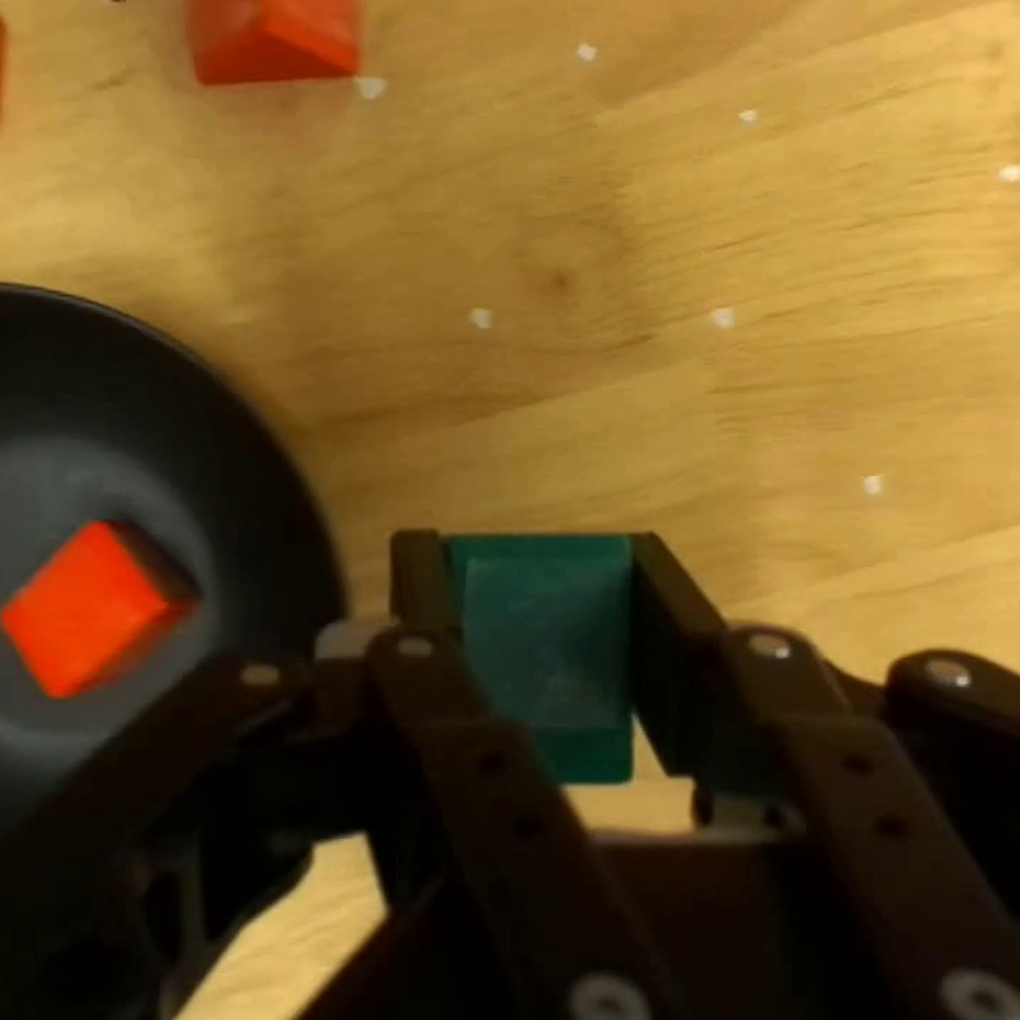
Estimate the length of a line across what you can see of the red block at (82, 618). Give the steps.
Actual span ≈ 4.7 cm
Endpoints: (27, 668), (158, 551)
Span in the image = √((158 − 27)² + (668 − 551)²) = 176 px
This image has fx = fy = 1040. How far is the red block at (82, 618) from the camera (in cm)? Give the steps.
Depth = focal length × actual span / span in the image = 1040 × 4.7 / 176 = 27.8 cm
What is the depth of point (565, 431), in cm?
31.3
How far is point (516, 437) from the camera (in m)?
0.313
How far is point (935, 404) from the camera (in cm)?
31.5
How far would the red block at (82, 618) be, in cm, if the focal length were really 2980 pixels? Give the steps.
Depth = focal length × actual span / span in the image = 2980 × 4.7 / 176 = 79.6 cm
